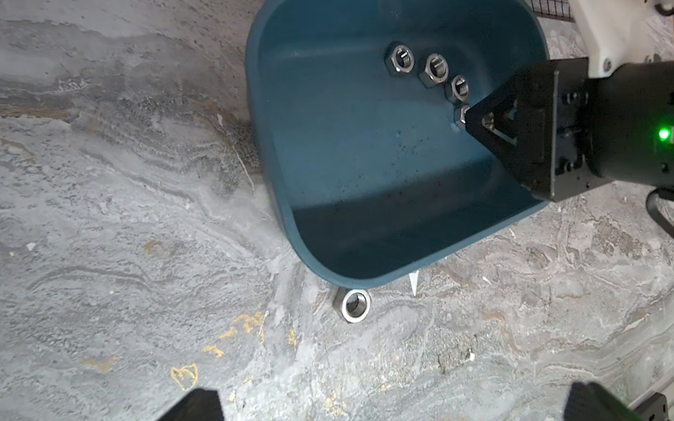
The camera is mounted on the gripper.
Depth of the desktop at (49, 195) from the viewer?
0.213 m
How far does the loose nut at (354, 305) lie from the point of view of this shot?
0.277 m
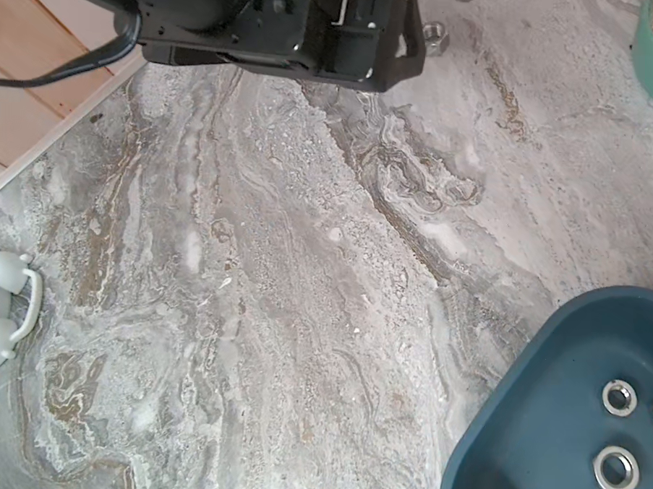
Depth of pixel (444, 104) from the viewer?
0.373 m
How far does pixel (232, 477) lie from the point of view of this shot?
0.328 m
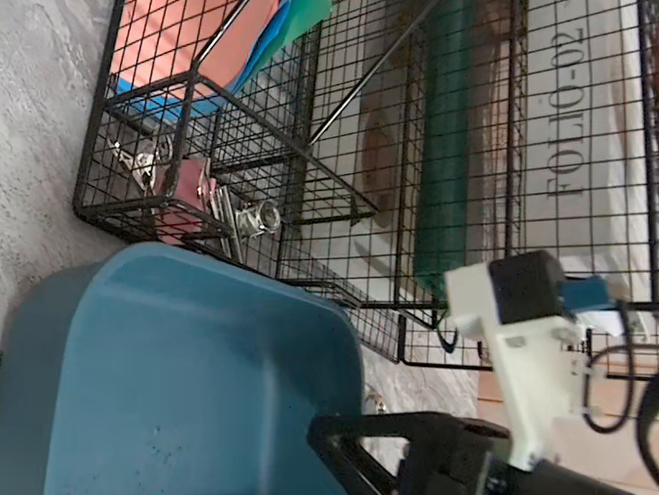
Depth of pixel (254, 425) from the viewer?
0.405 m
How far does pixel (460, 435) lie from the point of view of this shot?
0.295 m
